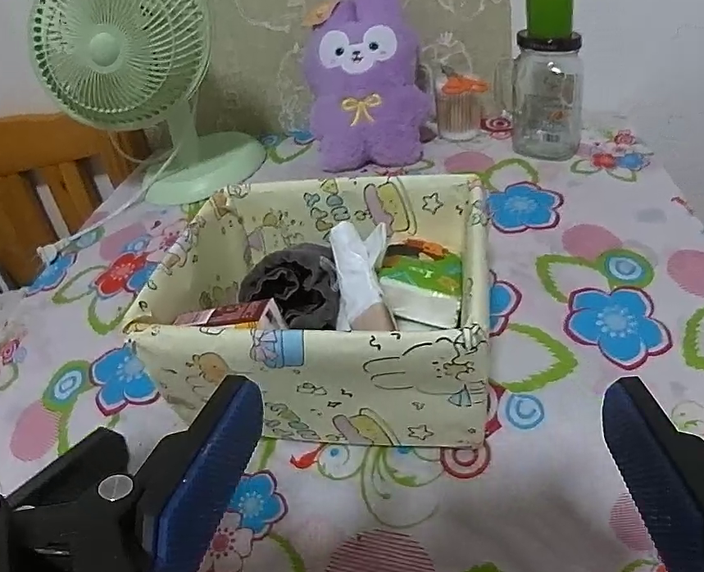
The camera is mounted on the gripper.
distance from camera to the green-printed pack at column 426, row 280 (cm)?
30.0 centimetres.

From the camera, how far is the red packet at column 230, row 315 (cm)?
27.3 centimetres.

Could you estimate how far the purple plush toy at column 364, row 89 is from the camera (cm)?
52.6 centimetres.

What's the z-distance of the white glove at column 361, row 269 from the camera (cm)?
28.9 centimetres.

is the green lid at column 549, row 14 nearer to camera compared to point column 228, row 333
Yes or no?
No.

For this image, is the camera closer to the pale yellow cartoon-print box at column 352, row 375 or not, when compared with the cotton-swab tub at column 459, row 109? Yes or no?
Yes.

